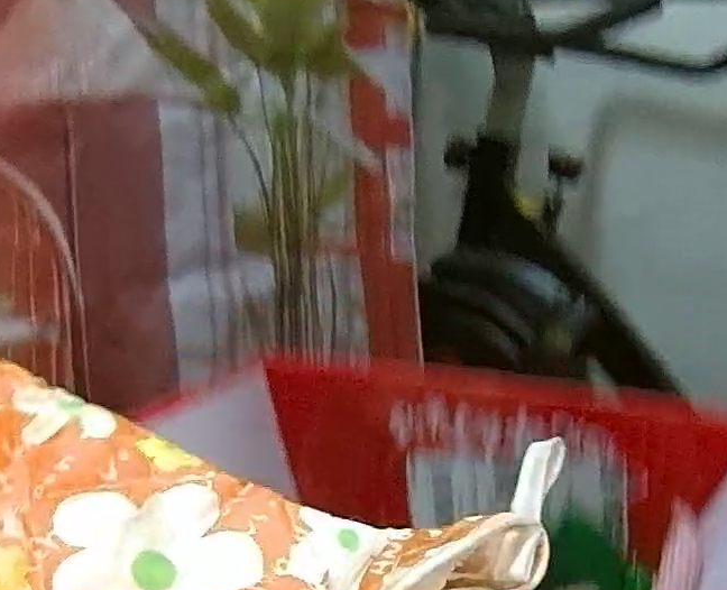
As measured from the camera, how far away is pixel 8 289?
759 mm

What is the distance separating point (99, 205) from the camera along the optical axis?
2.705 ft

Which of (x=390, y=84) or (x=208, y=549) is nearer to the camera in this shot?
(x=208, y=549)

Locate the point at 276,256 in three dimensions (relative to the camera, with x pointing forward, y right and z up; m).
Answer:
(1.007, -0.104, 0.047)

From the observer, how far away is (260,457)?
1.661ft

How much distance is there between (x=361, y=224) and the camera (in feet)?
3.61

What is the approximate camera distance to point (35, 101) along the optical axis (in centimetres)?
75.8

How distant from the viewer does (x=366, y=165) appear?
109.6 centimetres

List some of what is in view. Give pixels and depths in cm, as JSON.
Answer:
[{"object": "orange floral quilted mitt", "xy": [120, 554], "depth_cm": 16.5}, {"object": "open red strawberry box", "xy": [351, 438], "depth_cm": 50.3}]

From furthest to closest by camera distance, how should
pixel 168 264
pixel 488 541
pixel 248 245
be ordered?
pixel 248 245, pixel 168 264, pixel 488 541

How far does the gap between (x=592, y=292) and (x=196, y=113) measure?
58.4cm

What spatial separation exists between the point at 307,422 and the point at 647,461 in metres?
0.21

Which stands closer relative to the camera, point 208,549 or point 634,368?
point 208,549

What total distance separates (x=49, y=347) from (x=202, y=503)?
2.246 ft

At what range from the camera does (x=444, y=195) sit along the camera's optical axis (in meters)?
1.30

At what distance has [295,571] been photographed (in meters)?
0.16

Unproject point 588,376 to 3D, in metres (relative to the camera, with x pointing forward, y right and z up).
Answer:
(1.166, 0.321, -0.110)

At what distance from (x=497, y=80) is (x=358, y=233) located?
1.037 ft
